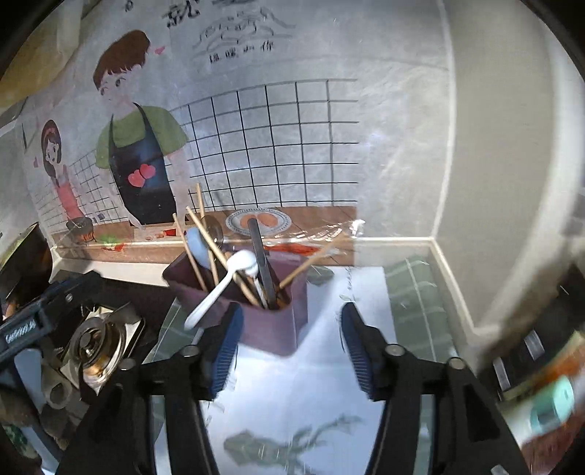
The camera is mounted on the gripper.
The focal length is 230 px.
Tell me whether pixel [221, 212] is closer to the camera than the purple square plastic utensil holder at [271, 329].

no

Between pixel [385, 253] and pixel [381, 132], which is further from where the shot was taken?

pixel [385, 253]

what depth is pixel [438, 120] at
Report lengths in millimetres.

229mm

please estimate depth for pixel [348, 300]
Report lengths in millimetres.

339mm

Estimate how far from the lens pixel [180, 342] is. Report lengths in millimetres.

295mm

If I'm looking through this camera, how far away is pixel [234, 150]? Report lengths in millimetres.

306mm

